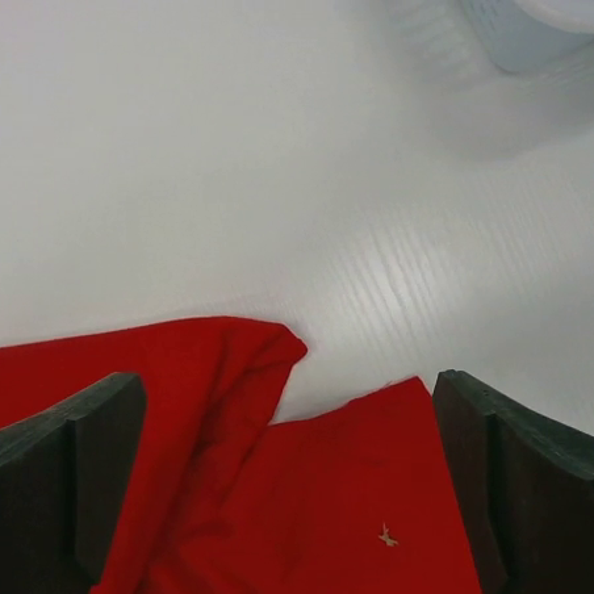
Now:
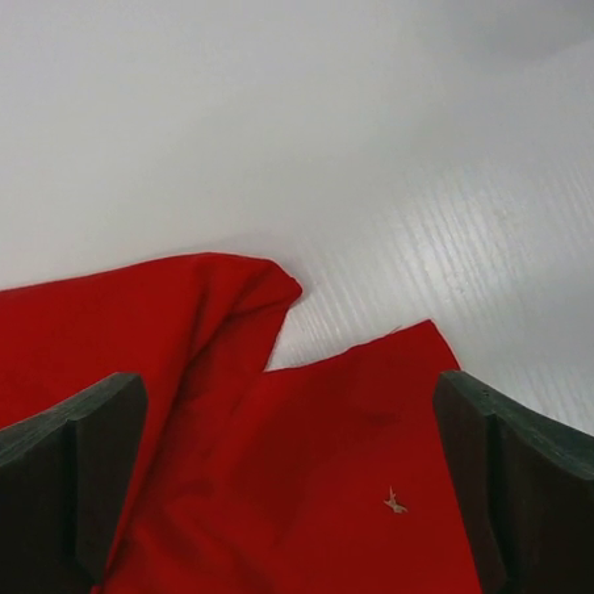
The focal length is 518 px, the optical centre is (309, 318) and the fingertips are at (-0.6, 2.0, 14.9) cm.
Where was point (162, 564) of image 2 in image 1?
out of view
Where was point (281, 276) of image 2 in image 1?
[291, 338]
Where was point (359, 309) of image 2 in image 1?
[355, 367]
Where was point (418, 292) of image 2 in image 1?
[406, 352]
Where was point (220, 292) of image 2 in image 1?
[238, 350]
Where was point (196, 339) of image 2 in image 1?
[215, 392]
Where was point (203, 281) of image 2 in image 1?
[223, 340]
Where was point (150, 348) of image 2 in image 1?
[171, 401]
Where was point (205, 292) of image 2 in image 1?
[225, 350]
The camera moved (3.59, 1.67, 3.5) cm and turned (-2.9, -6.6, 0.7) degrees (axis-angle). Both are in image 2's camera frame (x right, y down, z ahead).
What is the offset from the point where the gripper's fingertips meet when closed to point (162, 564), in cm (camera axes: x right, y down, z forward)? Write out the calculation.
Match in image 1: out of view, so can't triangulate
Estimated depth ≈ 25.3 cm
Right of the camera ≈ -7.3 cm
Down from the camera ≈ 12.2 cm
Offset = (right, down, depth) − fingertips = (-7.3, 12.2, 25.3) − (-0.6, 2.0, 14.9) = (-6.7, 10.2, 10.4) cm
Between the fingers? no
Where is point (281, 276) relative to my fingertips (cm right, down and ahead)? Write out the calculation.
Match in image 1: (291, 338)
Lens distortion: small
With the camera's turn undone = (291, 338) rotated by (2.9, 6.6, -0.7) degrees = (351, 312)
Disparity in x = 351 − 281 = 70 px
Pixels from centre = 351 − 309 = 42 px
Depth = (focal length × move right − pixels from centre × move ahead) ÷ disparity = (518 × 3.59 − 42 × 3.5) ÷ 70 = (1859.62 − 147) ÷ 70 = 1712.62 ÷ 70 = 24.5 cm
Right of the camera = (x − centre x) × depth ÷ focal length = (281 − 309) × 24.5 ÷ 518 = -1.3 cm
Down from the camera = (y − centre y) × depth ÷ focal length = (276 − 318) × 24.5 ÷ 518 = -2.0 cm
Offset = (right, down, depth) − fingertips = (-1.3, -2.0, 24.5) − (-0.6, 2.0, 14.9) = (-0.7, -4.0, 9.6) cm
Between the fingers? no
